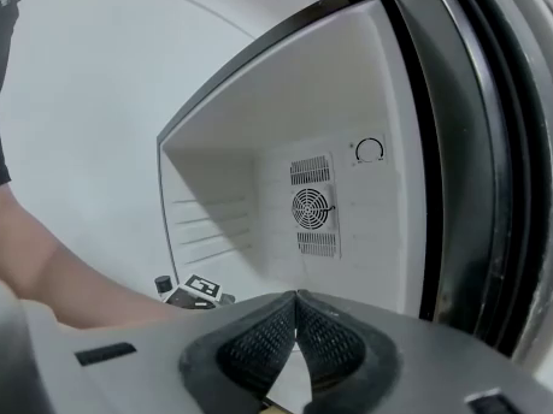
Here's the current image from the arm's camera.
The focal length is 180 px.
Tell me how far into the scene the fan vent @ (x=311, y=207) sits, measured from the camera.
341 millimeters
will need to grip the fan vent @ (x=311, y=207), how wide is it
75 millimeters
